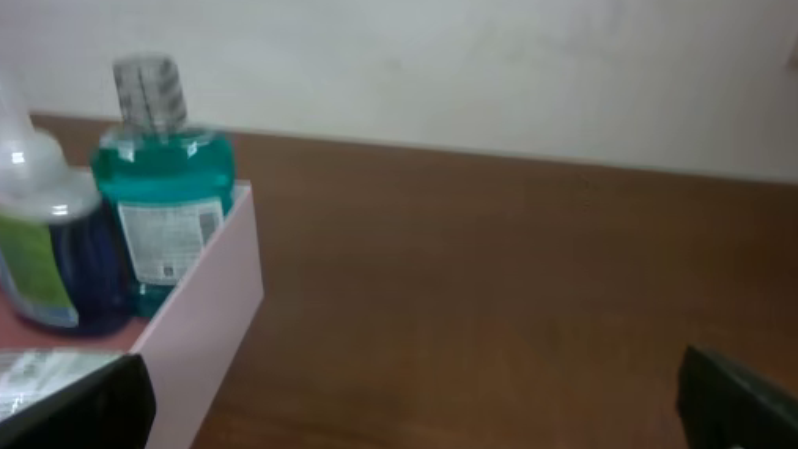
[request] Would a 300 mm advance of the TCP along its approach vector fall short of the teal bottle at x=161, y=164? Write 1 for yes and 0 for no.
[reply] 0
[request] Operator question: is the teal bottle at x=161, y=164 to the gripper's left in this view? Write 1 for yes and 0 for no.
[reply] 1
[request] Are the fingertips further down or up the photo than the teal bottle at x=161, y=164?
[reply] down
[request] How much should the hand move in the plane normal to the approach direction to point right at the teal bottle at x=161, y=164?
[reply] left 132 mm and down 31 mm
